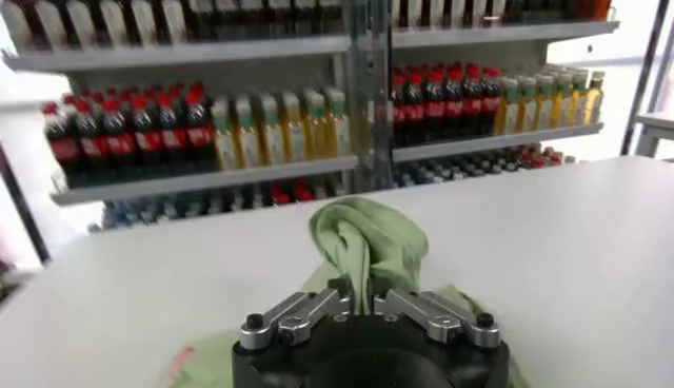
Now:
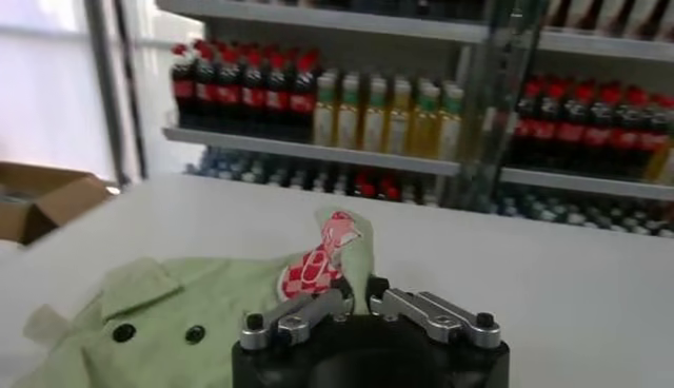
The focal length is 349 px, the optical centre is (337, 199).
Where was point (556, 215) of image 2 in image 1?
[444, 178]
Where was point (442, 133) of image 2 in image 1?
[336, 133]
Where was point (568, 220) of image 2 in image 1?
[454, 179]
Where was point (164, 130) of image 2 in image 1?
[53, 196]
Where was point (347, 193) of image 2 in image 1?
[266, 207]
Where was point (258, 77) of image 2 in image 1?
[148, 119]
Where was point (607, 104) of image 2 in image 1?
[455, 81]
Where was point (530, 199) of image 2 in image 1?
[422, 171]
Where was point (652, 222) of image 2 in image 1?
[511, 164]
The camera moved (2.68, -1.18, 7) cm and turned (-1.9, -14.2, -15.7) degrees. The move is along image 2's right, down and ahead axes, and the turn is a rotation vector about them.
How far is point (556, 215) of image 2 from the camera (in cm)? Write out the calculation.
Same point in image 1: (444, 178)
Lens distortion: small
Without the rotation = (444, 178) rotated by (1.9, 14.2, 15.7) degrees = (552, 209)
Parallax in y = 209 - 215 = -6 px, too small to triangulate
Estimated depth ≈ 108.9 cm
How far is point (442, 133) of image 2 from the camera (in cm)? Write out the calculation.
Same point in image 1: (336, 133)
Lens distortion: small
Without the rotation = (336, 133) rotated by (1.9, 14.2, 15.7) degrees = (444, 133)
Parallax in x = 444 - 442 = 2 px, too small to triangulate
Estimated depth ≈ 98.2 cm
